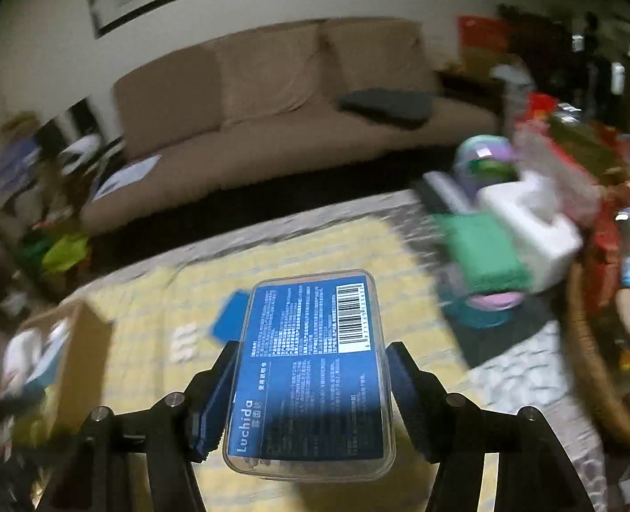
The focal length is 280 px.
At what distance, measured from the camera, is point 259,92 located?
1088 mm

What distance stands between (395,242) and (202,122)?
3.937 ft

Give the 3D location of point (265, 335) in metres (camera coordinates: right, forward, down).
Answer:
(-0.021, 0.109, 0.032)

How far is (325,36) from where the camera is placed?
41.08 inches

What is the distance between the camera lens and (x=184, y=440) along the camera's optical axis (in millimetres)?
58

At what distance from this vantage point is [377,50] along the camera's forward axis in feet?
3.55

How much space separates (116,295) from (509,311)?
25.16 inches

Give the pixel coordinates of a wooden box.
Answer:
(75, 356)

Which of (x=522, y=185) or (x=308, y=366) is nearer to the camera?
(x=308, y=366)

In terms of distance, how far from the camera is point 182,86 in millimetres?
1071

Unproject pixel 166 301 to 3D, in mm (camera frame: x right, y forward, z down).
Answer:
(-234, 388, 69)

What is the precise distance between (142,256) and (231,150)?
577 mm

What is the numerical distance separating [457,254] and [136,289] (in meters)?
0.51

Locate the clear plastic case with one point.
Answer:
(310, 374)

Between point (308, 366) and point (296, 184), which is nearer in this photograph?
point (308, 366)

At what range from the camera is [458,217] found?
1.060 feet

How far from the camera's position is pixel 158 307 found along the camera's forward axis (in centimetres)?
38.0

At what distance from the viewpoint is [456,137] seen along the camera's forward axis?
0.93 metres

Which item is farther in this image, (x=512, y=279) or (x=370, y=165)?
(x=370, y=165)
